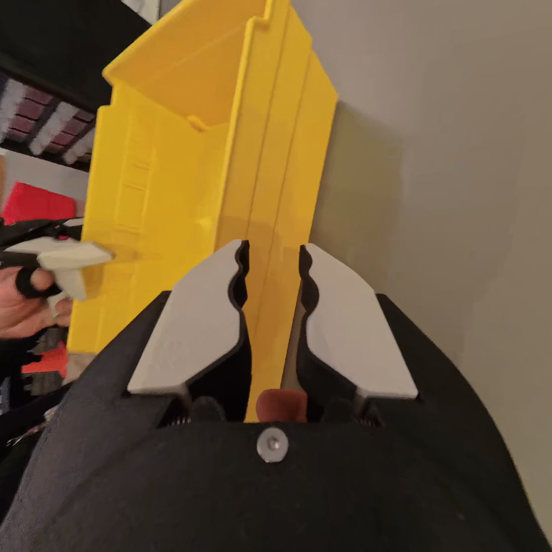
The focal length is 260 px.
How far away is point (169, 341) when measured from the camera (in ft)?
0.244

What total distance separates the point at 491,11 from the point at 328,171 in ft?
0.399

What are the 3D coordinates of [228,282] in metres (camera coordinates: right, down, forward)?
(-0.017, 0.002, 0.096)

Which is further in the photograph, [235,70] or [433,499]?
[235,70]

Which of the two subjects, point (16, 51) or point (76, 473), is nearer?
point (76, 473)

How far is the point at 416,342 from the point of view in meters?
0.077

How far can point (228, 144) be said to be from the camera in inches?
4.83

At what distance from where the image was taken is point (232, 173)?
0.127m

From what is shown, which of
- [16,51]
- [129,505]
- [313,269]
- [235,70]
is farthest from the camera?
[16,51]

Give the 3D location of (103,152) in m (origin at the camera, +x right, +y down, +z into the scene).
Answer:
(-0.164, -0.119, 0.241)

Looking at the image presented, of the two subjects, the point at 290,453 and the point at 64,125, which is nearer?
the point at 290,453

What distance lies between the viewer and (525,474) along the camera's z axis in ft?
0.446

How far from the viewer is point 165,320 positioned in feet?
0.265

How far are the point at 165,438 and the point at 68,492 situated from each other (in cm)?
1.7

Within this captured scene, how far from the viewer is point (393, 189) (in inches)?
6.88

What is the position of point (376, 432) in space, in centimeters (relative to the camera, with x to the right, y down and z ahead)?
(2.0, 3.0, 5.3)

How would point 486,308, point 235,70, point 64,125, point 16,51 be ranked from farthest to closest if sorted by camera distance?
point 64,125 → point 16,51 → point 235,70 → point 486,308

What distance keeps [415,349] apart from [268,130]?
0.126 m

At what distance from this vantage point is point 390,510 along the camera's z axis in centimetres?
4.4

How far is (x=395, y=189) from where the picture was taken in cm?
17.4

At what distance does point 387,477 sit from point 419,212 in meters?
0.158

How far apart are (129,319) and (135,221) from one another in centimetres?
10.3

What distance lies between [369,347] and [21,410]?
57.8cm
